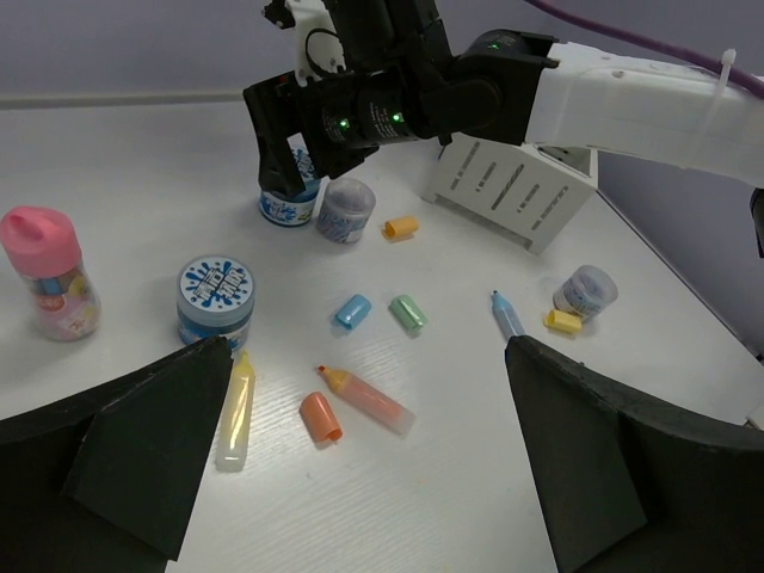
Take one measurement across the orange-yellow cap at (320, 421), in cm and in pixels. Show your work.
Actual span ≈ 4.1 cm
Edges: (308, 396), (329, 439)
Span in the image = √((329 - 308)² + (439 - 396)²) = 48 px
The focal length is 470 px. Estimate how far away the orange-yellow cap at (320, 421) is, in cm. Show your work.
Distance from the camera = focal length · actual span / span in the image = 470 · 4.1 / 48 = 40.1 cm
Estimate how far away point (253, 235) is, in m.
0.515
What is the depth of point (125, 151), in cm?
52.8
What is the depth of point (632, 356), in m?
0.598
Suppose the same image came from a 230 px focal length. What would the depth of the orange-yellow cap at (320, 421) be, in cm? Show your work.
Distance from the camera = focal length · actual span / span in the image = 230 · 4.1 / 48 = 19.6 cm
